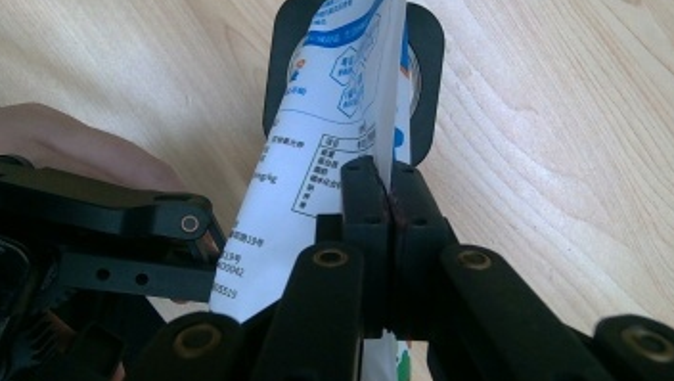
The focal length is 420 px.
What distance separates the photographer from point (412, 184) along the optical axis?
99mm

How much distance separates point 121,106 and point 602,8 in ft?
1.00

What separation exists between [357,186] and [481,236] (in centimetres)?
19.0

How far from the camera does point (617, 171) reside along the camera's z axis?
0.866ft

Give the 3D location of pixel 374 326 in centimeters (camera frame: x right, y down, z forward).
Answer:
(0.8, 2.8, 8.6)

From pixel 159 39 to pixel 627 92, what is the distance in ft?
0.96

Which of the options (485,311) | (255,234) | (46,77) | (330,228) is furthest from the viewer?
(46,77)

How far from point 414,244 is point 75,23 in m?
0.26

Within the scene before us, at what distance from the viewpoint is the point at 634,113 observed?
0.858 ft

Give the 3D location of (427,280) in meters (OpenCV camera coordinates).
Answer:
(0.018, 0.018, 0.083)

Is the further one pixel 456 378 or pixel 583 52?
pixel 583 52

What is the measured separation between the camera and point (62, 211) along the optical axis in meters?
0.11

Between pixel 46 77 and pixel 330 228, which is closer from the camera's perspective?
pixel 330 228

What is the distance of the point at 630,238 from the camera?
0.27 meters

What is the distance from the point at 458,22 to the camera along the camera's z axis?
0.25 m

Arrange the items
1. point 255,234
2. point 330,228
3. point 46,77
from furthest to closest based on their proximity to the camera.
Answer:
1. point 46,77
2. point 255,234
3. point 330,228

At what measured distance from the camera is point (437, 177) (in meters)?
0.26

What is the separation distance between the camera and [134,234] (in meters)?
0.11

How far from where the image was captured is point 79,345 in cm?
14.9

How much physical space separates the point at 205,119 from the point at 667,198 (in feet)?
0.98

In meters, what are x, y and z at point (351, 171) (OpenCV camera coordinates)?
(0.004, -0.005, 0.106)

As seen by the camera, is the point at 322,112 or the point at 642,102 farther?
the point at 642,102

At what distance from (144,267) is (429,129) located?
4.76 inches
